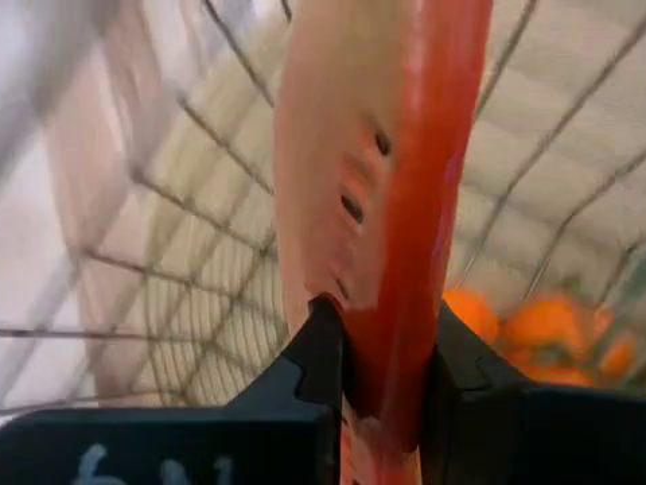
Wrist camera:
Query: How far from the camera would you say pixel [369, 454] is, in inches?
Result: 3.5 in
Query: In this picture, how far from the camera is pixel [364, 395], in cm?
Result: 8.6 cm
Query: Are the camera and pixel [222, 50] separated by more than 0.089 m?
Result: Yes
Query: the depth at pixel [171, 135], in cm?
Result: 21.3 cm
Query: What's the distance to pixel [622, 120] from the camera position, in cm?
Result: 19.1 cm
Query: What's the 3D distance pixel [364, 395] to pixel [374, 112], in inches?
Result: 2.1 in
